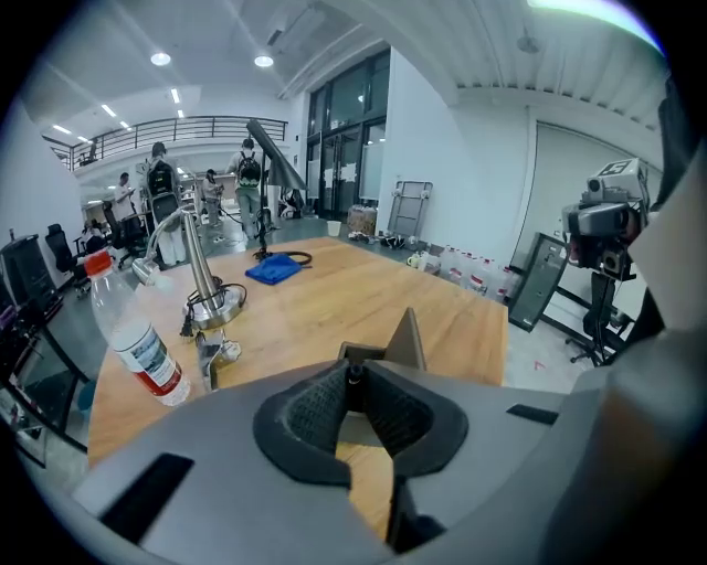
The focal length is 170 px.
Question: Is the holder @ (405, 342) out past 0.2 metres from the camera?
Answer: no

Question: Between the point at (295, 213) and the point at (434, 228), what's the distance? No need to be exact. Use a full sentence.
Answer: Measured in 3D, the distance from the point at (295, 213) to the point at (434, 228) is 4.3 metres.

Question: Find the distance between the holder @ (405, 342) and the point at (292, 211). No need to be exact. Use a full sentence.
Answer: The actual distance between the holder @ (405, 342) and the point at (292, 211) is close to 5.7 metres.

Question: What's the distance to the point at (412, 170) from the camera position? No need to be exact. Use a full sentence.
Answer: From the lens, the point at (412, 170) is about 2.3 metres away.

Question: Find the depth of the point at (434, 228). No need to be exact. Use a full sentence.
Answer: The camera is separated from the point at (434, 228) by 2.4 metres.

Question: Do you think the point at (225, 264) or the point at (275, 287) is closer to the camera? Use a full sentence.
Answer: In the depth comparison of the point at (225, 264) and the point at (275, 287), the closer one is the point at (275, 287).

